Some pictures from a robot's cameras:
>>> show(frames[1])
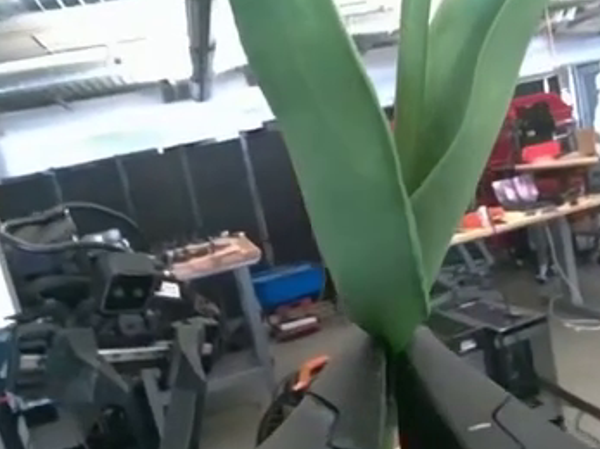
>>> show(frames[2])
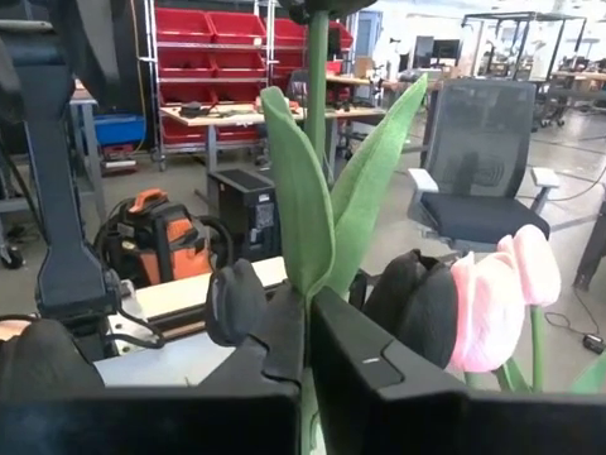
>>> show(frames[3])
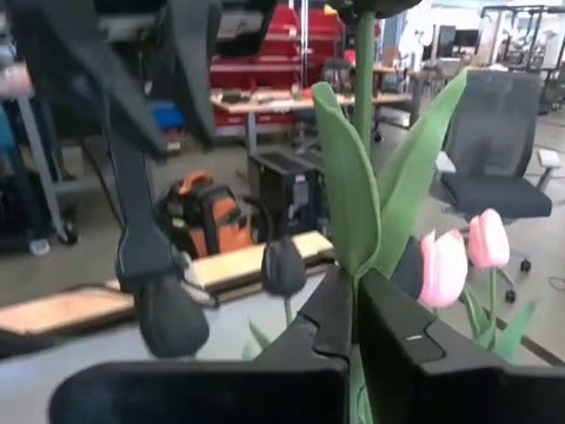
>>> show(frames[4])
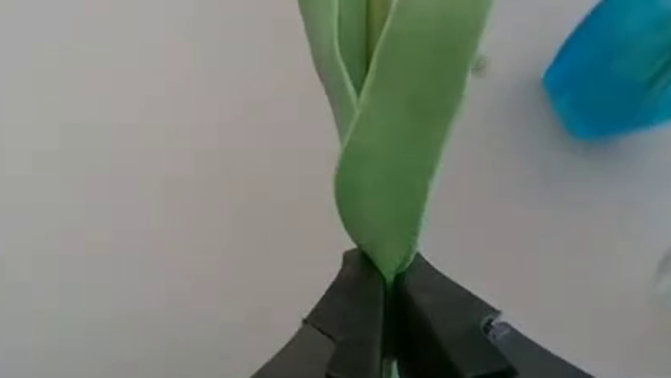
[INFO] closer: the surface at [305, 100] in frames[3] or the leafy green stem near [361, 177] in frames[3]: The leafy green stem near [361, 177] in frames[3].
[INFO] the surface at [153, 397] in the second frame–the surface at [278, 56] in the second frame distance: 14.9 feet.
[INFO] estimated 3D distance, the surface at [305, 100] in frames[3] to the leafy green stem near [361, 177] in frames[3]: 10.2 feet.
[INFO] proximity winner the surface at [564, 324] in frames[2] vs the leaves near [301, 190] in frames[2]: The leaves near [301, 190] in frames[2].
